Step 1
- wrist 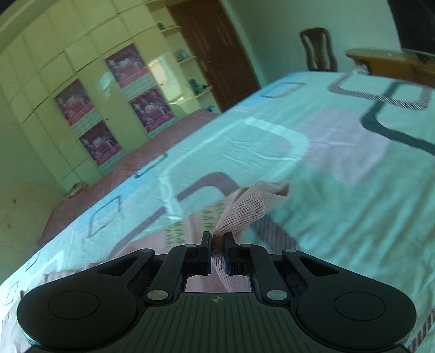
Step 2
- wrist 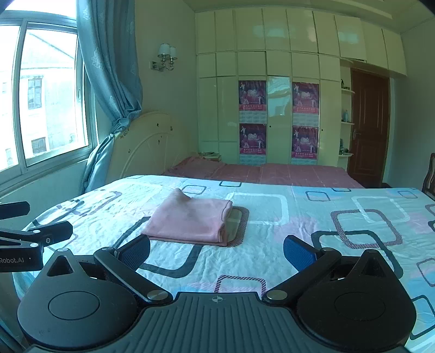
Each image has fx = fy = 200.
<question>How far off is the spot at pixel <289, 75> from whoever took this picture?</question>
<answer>233 cm.</answer>
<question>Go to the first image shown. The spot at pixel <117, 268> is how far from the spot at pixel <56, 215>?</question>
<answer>212 cm.</answer>
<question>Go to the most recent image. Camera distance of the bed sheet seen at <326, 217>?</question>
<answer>65 cm.</answer>
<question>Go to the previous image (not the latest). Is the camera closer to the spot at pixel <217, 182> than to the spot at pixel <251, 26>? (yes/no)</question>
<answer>Yes.</answer>
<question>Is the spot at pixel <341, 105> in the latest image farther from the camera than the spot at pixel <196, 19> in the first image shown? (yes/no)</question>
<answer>Yes.</answer>
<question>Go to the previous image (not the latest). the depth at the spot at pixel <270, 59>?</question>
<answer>242 cm.</answer>
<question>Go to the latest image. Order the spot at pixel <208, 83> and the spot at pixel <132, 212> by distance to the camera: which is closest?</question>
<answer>The spot at pixel <132, 212>.</answer>
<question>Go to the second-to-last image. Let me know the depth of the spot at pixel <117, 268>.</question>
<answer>7 cm.</answer>
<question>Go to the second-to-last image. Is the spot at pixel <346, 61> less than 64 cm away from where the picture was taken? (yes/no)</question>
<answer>No.</answer>
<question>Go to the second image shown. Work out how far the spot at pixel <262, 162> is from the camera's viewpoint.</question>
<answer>286 cm.</answer>
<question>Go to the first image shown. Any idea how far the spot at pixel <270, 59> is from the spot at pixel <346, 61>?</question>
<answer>130 cm.</answer>
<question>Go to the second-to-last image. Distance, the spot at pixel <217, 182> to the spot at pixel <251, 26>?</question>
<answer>303 cm.</answer>
